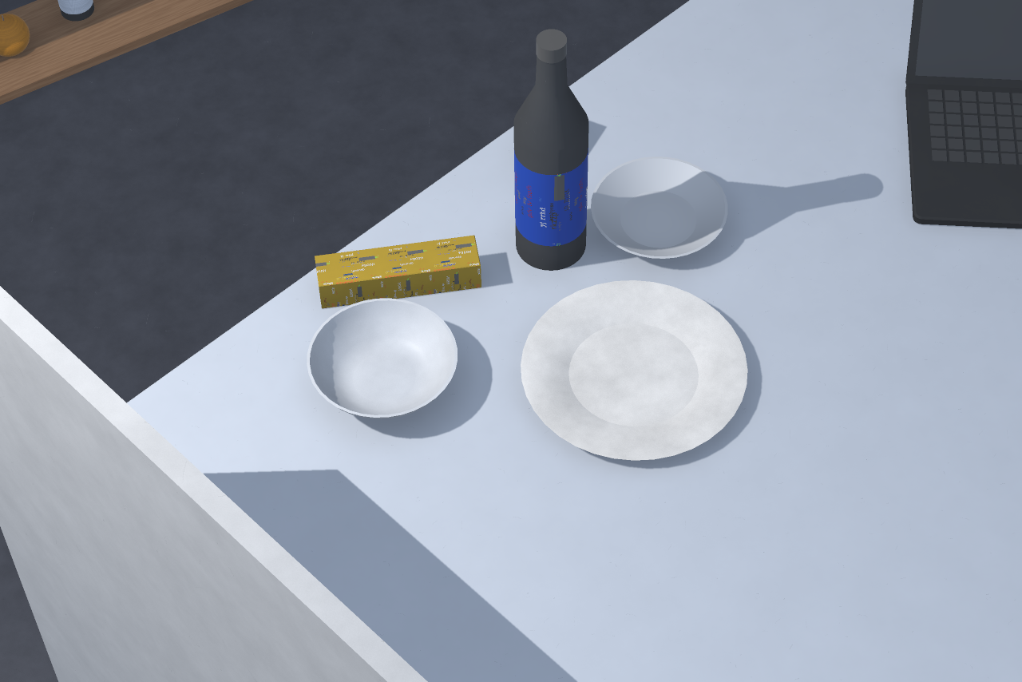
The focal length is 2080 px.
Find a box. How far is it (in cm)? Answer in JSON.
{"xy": [398, 271], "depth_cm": 218.0}
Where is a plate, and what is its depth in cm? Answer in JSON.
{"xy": [659, 207], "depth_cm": 227.6}
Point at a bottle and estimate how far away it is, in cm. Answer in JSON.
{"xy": [551, 164], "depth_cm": 209.7}
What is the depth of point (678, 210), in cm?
227.3
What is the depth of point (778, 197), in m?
2.288
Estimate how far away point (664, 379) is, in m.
2.130
